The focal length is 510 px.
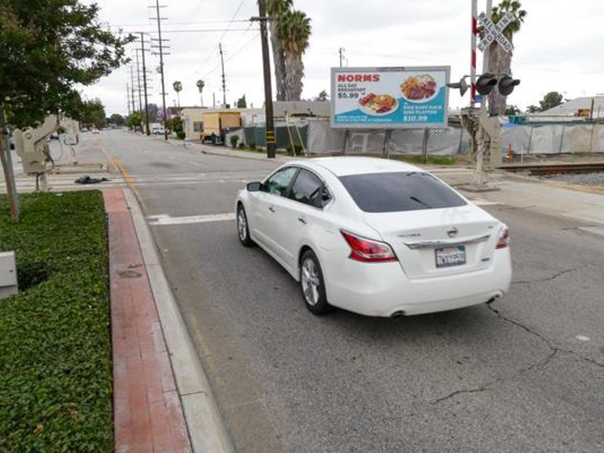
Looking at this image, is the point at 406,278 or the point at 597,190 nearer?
the point at 406,278

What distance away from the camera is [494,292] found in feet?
15.3

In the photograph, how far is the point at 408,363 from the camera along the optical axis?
4.22 m

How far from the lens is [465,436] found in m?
3.25

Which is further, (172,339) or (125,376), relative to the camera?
(172,339)

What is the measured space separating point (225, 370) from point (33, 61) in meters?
4.93

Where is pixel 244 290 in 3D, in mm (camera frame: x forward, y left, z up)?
(6015, 681, -752)

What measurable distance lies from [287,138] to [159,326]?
28670mm

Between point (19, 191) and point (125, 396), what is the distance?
1277 centimetres

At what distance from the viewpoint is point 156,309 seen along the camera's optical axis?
522 centimetres

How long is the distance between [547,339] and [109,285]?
4645 millimetres

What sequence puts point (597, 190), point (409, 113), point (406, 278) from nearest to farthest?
point (406, 278), point (597, 190), point (409, 113)

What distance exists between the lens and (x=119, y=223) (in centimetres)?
956

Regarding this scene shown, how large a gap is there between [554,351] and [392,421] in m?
1.89

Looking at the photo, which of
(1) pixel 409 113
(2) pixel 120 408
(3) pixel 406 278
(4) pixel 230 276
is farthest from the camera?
(1) pixel 409 113

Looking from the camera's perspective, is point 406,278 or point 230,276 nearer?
point 406,278

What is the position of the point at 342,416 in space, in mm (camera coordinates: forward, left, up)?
(3471, -277, -1302)

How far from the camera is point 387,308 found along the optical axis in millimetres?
4318

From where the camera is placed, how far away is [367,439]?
3.22 metres

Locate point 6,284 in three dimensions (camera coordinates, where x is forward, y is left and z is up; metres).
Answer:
(5.08, 2.93, -0.57)

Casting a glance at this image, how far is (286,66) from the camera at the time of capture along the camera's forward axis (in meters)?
47.6

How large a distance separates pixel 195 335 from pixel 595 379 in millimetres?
3424

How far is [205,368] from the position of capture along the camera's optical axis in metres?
4.18
